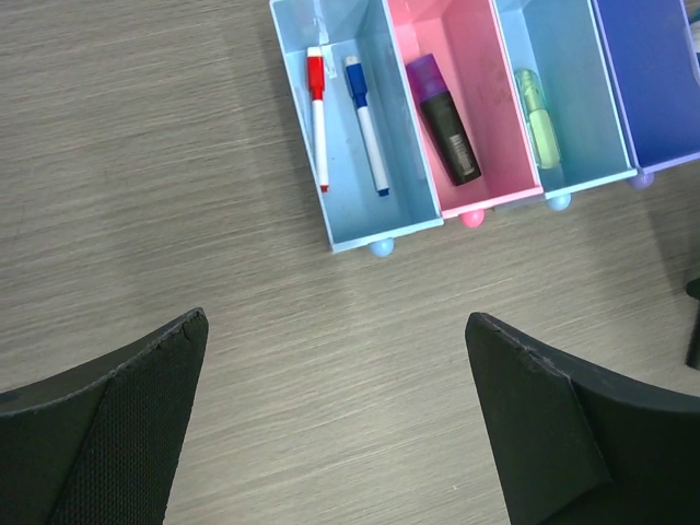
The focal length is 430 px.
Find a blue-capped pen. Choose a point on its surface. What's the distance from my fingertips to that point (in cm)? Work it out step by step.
Where the fingertips would meet: at (341, 317), depth ~ 14.9 cm
Blue-capped pen: at (358, 84), depth ~ 33.5 cm
Forward = object depth - fingertip depth = 33.5 - 14.9 = 18.6 cm
Right of the fingertips ~ 0.9 cm
Down from the fingertips ~ -15.9 cm
Straight-line distance = sqrt(forward**2 + right**2 + down**2) = sqrt(18.6**2 + 0.9**2 + (-15.9)**2) = 24.5 cm
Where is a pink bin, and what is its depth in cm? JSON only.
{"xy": [455, 30], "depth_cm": 34.4}
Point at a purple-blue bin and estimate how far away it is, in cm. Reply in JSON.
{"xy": [648, 41], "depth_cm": 34.4}
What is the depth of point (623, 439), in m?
0.07
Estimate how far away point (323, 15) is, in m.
0.30
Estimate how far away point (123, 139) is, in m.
0.33
